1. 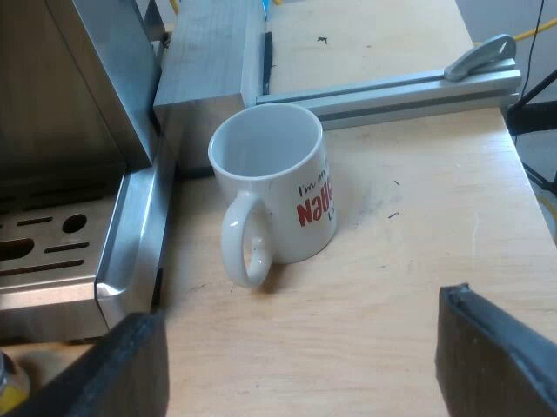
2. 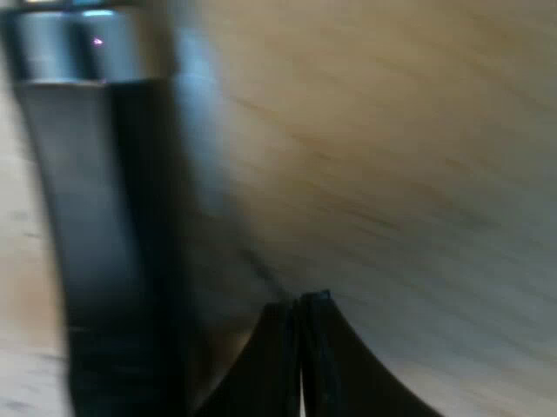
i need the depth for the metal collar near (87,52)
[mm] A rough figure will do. 84
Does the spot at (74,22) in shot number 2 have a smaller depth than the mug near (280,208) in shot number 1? yes
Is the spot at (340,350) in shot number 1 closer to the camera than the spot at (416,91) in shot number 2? no
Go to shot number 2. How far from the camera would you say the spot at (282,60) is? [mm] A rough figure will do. 104
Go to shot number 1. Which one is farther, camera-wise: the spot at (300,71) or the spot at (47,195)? spot at (300,71)
